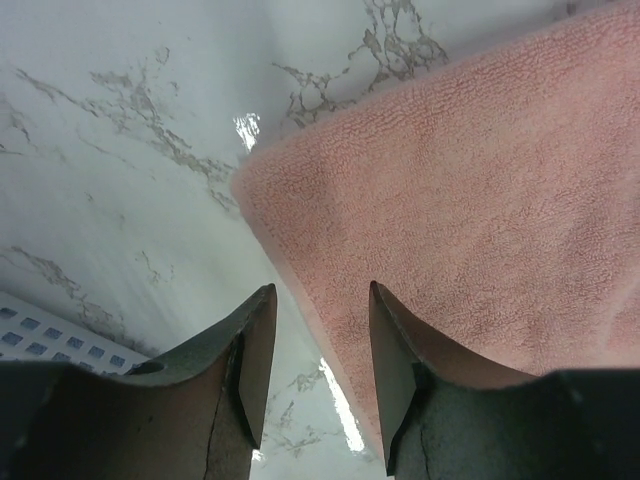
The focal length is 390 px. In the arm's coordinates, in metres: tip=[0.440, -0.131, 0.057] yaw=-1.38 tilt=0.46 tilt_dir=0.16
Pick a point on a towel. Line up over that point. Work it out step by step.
Towel: pixel (476, 189)
Going straight down, the gripper lands at: (320, 256)
Offset right in the image ~ 0.068 m
Offset up in the image ~ 0.030 m
Image right, in the arm's axes = (cos(yaw), sin(yaw)) = (cos(-1.38), sin(-1.38)) = (0.190, -0.982)
Image up, in the arm's axes = (-sin(yaw), cos(yaw)) = (0.982, 0.190)
Move = offset right * image right + offset up * image up = 0.068 * (0.190, -0.982) + 0.030 * (0.982, 0.190) = (0.042, -0.061) m
Goal = tip + move = (0.440, -0.131) + (0.042, -0.061) = (0.482, -0.192) m
Distance to move = sqrt(0.042**2 + (-0.061)**2) = 0.074 m
Already lined up (within 0.02 m)? 0.074 >= 0.02, so no
